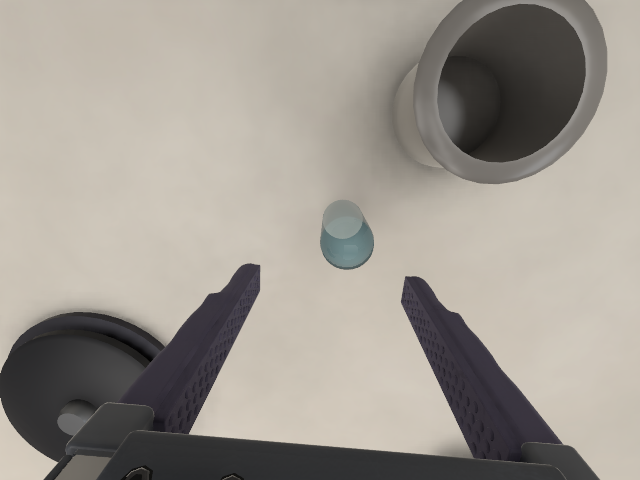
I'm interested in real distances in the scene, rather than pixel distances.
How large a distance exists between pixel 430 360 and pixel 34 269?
0.367 metres

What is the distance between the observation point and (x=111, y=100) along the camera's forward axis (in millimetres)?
240

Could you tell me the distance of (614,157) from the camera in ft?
0.785

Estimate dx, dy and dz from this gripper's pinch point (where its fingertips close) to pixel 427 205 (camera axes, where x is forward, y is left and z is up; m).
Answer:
(0.089, -0.088, 0.055)

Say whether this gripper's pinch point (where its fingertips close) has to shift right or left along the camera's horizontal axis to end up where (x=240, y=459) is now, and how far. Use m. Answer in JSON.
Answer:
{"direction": "left", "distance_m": 0.020}

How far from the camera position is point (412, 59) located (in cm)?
22.4

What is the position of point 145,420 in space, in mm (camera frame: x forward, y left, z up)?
(66, 40, -41)

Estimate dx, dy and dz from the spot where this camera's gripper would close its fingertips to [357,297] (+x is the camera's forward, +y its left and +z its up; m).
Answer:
(0.117, -0.030, -0.031)

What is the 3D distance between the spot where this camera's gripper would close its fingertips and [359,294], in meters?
0.123

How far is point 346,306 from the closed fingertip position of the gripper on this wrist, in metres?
0.128

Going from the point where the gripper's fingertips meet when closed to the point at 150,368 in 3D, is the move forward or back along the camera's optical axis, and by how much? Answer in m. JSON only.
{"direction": "back", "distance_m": 0.083}

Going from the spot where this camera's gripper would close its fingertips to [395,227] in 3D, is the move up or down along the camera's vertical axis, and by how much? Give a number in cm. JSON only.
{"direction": "up", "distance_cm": 3.6}

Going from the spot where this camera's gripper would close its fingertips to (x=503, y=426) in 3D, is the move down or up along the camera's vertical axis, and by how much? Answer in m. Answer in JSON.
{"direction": "down", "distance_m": 0.022}

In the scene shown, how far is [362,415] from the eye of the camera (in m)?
0.323

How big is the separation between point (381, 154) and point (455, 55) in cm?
8.5

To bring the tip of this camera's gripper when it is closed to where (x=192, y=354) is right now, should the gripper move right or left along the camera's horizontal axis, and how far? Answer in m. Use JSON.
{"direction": "left", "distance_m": 0.046}

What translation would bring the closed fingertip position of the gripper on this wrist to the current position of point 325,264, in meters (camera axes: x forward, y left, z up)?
(0.108, 0.001, 0.002)

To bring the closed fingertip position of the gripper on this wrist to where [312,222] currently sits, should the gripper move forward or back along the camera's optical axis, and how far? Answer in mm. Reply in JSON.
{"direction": "forward", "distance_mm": 97}

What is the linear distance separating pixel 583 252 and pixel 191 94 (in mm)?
366

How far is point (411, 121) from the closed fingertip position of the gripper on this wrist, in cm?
11.5
